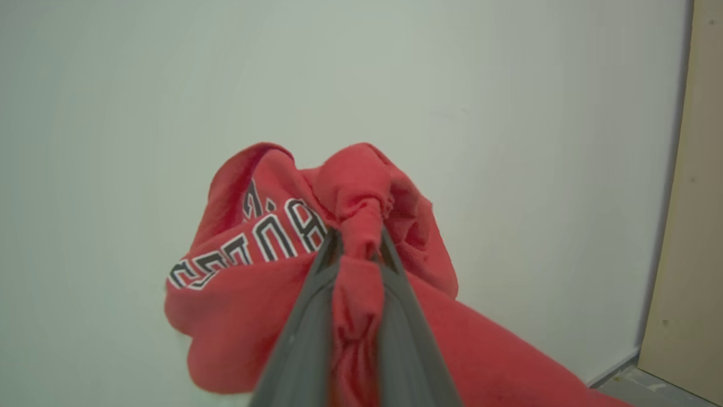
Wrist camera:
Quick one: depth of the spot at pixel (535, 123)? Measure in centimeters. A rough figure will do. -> About 64 centimeters.
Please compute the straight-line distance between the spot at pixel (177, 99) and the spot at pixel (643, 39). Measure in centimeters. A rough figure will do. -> About 106 centimeters.
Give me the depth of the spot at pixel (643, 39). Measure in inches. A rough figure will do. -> About 30 inches.
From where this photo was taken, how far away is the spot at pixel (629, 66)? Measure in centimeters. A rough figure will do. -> About 74 centimeters.
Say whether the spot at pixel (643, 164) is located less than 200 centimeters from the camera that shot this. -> Yes.
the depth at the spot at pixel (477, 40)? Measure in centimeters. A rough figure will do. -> About 55 centimeters.
